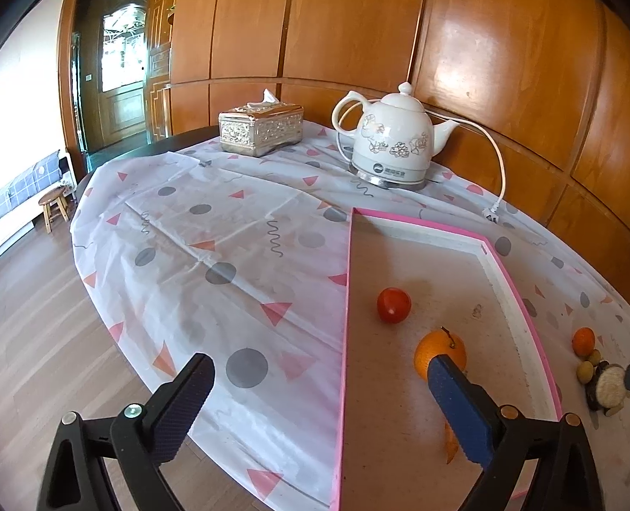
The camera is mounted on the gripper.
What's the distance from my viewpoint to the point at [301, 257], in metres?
0.270
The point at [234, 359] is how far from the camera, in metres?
0.173
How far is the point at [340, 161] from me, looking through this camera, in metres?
0.517
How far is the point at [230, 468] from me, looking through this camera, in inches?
4.9
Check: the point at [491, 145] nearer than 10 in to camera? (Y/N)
N
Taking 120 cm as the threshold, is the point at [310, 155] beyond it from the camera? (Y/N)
N
